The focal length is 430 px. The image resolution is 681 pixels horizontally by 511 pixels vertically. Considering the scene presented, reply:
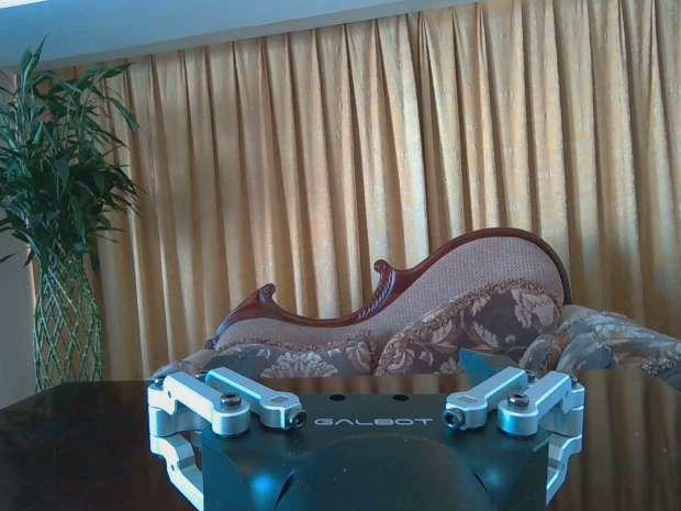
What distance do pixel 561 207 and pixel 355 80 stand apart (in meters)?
1.378

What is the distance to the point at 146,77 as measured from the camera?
2.714 m

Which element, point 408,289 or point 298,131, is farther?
point 298,131

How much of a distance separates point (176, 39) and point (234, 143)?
2.153 ft

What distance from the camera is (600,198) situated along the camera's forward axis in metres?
2.388

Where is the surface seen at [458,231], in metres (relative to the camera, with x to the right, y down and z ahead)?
(0.676, -0.139, 2.468)

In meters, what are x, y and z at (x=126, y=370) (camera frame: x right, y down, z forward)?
(-1.408, 0.761, 2.809)

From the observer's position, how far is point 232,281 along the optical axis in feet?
8.883

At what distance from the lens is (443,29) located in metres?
2.461

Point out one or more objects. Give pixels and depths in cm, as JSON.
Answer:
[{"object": "tabletop", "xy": [78, 454], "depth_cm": 59.2}]

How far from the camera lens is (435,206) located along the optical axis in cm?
249.9

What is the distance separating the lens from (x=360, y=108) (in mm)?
2526

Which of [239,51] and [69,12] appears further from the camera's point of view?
[239,51]

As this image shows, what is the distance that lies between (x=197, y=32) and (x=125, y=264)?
1.489 metres

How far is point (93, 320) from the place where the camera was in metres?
2.157

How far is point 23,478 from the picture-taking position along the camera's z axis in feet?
1.769

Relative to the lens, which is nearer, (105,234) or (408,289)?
(408,289)

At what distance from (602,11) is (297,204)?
1999mm
